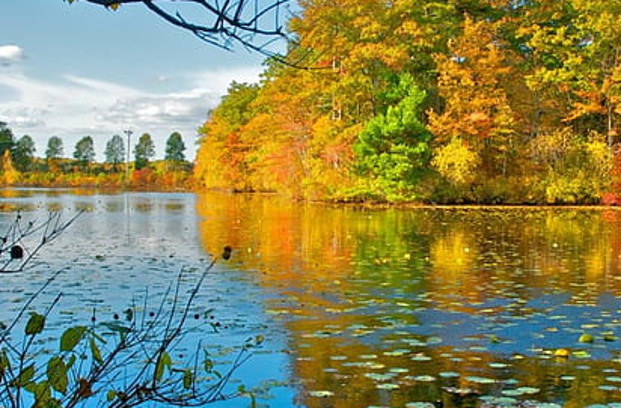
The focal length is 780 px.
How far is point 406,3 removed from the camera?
2501 cm

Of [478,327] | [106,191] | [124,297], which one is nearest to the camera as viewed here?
[478,327]

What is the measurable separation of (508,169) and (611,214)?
553 centimetres

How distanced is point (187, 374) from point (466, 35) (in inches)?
975

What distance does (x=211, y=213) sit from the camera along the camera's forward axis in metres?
24.4

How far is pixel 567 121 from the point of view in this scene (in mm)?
27283

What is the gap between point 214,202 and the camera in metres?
32.6

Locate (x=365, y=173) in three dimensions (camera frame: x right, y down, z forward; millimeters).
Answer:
(1899, -1033, 26720)

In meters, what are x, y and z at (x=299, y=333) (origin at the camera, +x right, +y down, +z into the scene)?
(-0.09, 1.06, 6.44)

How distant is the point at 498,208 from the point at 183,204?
13236 millimetres

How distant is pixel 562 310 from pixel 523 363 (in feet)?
7.04

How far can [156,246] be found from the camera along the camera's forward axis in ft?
44.4

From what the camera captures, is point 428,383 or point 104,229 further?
point 104,229

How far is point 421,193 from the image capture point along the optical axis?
26.1 meters

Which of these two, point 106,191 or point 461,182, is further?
point 106,191

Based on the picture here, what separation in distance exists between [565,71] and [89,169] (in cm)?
4593

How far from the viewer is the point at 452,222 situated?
751 inches

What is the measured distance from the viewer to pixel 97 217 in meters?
22.1

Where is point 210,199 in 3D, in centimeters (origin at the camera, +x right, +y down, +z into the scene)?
(-453, -21, 3616)

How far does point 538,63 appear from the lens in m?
27.8

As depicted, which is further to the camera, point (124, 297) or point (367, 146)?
point (367, 146)

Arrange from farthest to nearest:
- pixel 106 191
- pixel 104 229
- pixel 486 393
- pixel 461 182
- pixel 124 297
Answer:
1. pixel 106 191
2. pixel 461 182
3. pixel 104 229
4. pixel 124 297
5. pixel 486 393

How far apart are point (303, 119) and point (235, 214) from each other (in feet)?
22.1
